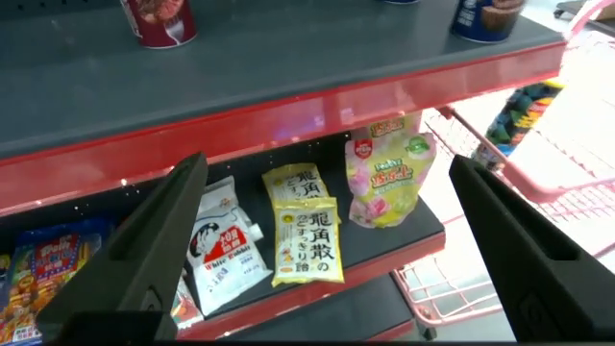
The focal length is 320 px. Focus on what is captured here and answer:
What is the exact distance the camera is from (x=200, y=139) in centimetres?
26.5

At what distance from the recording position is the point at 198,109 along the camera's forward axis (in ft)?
0.86

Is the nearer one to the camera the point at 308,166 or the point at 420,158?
the point at 420,158

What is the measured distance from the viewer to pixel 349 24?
1.236 feet

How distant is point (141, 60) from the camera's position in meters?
0.33

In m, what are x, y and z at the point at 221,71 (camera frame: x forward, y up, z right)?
(0.303, 0.104, -0.080)

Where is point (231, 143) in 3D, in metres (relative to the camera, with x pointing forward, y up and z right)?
(0.274, 0.031, -0.064)

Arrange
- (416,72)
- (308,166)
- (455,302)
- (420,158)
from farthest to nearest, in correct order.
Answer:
(455,302) → (308,166) → (420,158) → (416,72)

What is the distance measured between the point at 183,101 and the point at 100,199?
0.49 metres

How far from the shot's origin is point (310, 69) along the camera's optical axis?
0.988ft

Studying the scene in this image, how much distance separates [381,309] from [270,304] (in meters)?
0.48

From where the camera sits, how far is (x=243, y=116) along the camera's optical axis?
0.882 feet

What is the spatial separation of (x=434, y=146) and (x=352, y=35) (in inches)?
12.24

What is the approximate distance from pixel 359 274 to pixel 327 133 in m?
0.41

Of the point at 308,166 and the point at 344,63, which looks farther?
the point at 308,166

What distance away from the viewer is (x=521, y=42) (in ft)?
1.10

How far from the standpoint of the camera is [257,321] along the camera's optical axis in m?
0.58

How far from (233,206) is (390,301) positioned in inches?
23.35

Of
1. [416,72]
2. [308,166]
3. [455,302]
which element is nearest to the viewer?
[416,72]

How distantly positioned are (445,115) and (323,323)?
0.65 metres

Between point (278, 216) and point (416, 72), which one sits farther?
point (278, 216)

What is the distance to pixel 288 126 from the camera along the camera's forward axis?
28.5 centimetres

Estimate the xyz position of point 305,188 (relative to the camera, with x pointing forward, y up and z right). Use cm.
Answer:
(70.6, -2.2, 0.2)
